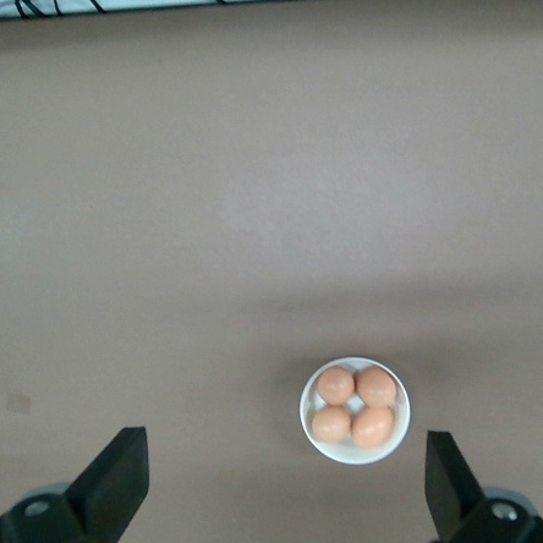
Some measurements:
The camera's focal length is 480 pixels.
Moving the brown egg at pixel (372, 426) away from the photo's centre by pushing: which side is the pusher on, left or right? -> left
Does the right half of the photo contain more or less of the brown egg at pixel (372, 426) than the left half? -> more
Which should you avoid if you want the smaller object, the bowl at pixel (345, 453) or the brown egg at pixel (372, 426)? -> the bowl
